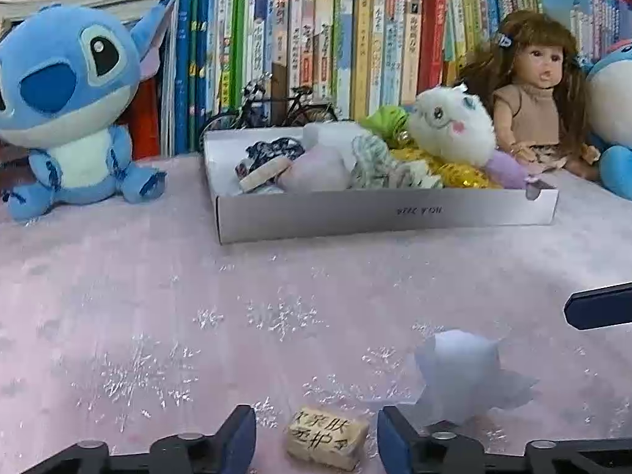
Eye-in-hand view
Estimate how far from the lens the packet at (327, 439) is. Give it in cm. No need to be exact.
I'd say 16 centimeters.

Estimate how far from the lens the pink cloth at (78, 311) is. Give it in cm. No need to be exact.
I'd say 24 centimeters.

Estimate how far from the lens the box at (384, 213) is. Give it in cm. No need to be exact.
I'd say 33 centimeters.

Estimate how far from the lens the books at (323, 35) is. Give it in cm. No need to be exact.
I'd say 50 centimeters.

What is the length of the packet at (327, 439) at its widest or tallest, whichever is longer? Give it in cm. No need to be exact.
3 centimeters.

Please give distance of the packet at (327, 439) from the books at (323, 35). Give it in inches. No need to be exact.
Looks like 20 inches.

